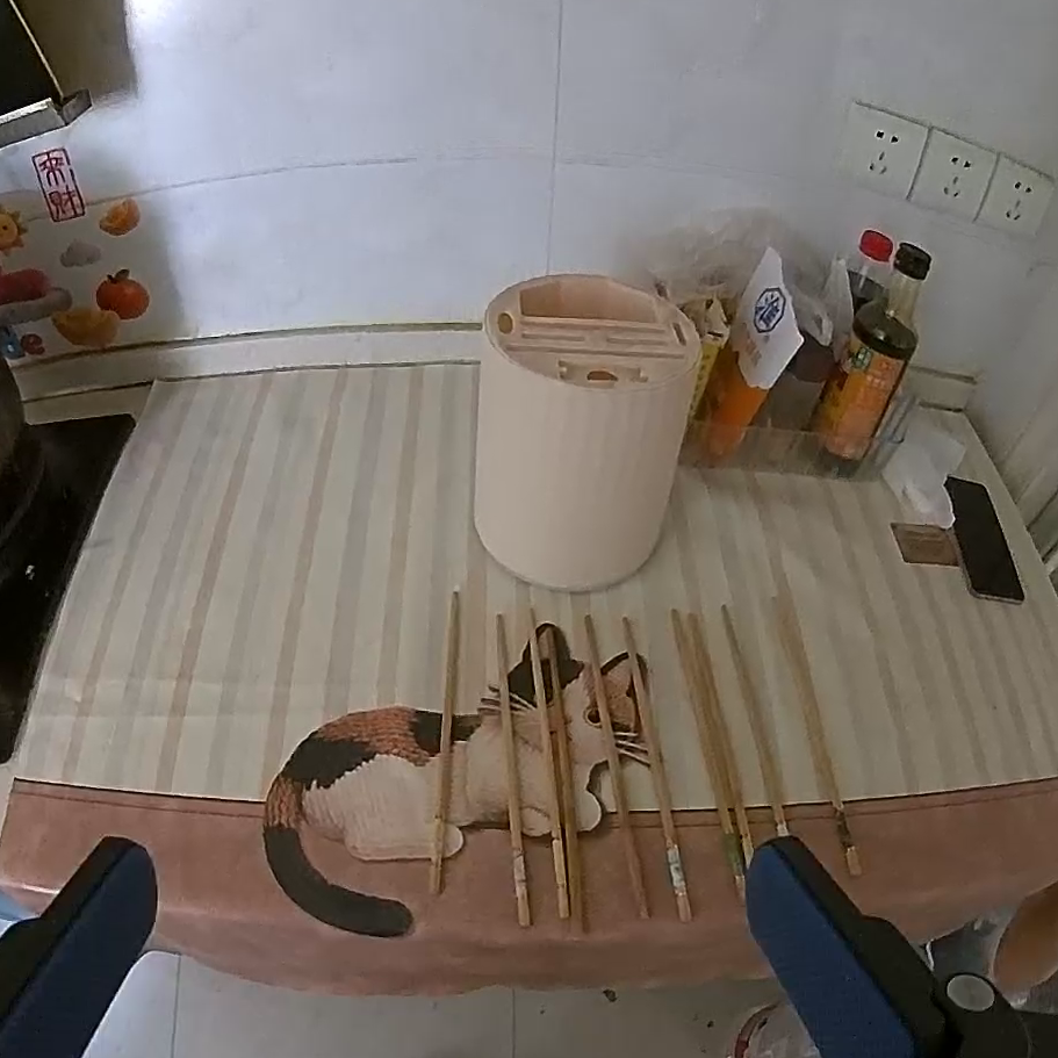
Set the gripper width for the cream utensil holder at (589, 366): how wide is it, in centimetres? 13.6 cm.
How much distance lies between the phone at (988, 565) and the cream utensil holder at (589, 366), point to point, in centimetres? 47.7 cm.
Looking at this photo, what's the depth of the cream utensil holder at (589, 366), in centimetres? 40.2 cm.
